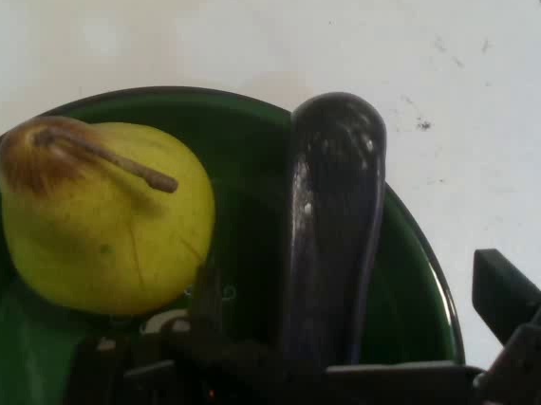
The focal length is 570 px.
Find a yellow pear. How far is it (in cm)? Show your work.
Position in the image: (108, 219)
Edge pixels: (2, 206), (212, 229)
Span in pixels = √((212 − 2)² + (229 − 206)²) = 211 px
True span ≈ 7.3 cm
Distance from the camera = focal length × true span / span in pixels = 570 × 7.3 / 211 = 19.7 cm
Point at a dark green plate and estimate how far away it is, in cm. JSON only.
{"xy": [247, 130], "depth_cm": 25.1}
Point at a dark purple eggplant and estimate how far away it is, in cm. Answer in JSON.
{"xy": [338, 206], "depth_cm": 20.2}
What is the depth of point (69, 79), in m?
0.281
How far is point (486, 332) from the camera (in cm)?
25.3
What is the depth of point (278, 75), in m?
0.291
